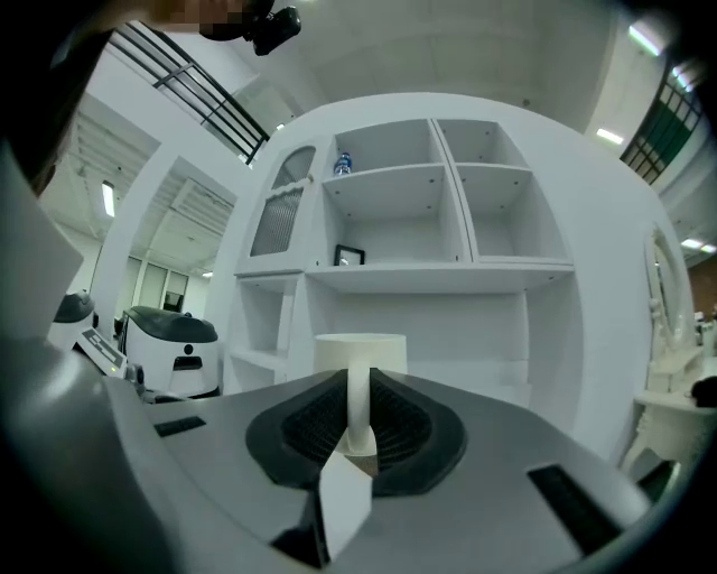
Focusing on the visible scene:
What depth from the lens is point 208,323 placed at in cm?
79.0

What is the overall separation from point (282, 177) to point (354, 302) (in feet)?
1.910

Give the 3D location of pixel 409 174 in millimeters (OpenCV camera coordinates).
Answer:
(150, -339, 451)

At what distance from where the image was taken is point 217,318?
1.031 m

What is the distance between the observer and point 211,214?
1.791 metres

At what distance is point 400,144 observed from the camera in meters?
0.595

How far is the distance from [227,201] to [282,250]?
176.5 cm

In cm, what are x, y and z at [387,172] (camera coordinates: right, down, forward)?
(8.1, -34.4, 45.5)

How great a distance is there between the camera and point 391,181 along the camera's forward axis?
484 millimetres

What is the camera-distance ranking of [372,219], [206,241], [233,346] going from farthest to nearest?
[206,241]
[372,219]
[233,346]

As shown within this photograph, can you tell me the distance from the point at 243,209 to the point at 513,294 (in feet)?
6.346

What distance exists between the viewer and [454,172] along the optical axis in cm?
38.7

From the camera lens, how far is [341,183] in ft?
1.662

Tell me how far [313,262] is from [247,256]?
25.0 centimetres

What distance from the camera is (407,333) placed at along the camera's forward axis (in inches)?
22.85

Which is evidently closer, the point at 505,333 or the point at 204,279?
the point at 505,333

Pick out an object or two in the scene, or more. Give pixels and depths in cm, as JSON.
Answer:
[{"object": "cup", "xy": [359, 351], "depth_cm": 11.6}]

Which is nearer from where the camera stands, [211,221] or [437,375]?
[437,375]
